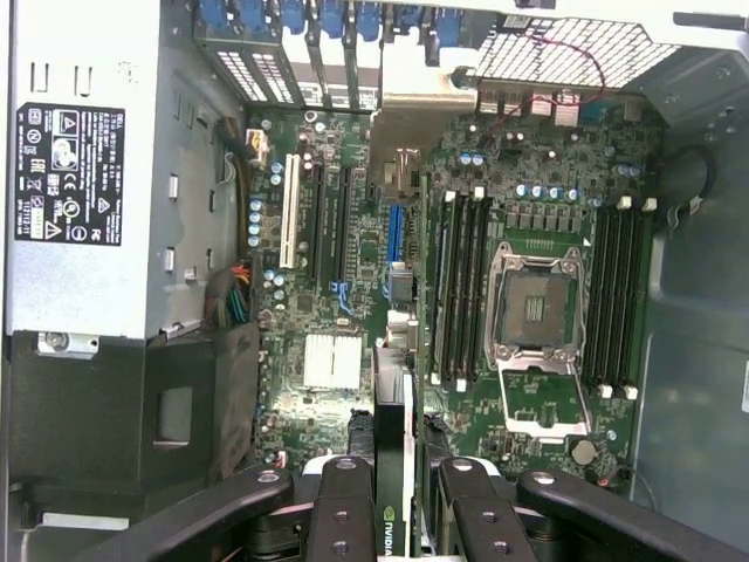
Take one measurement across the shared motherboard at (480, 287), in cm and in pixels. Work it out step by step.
Physical span ≈ 30.5 cm
Opposite edges: (260, 283), (644, 291)
Span in the image = √((644 - 260)² + (291 - 283)²) = 384 px
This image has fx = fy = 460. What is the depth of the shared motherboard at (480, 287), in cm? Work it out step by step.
Distance from the camera = focal length × physical span / span in the image = 460 × 30.5 / 384 = 36.5 cm
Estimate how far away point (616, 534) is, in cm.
8.2
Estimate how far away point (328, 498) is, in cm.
8.8
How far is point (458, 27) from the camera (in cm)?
23.7
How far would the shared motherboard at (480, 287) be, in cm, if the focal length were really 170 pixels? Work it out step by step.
Distance from the camera = focal length × physical span / span in the image = 170 × 30.5 / 384 = 13.5 cm
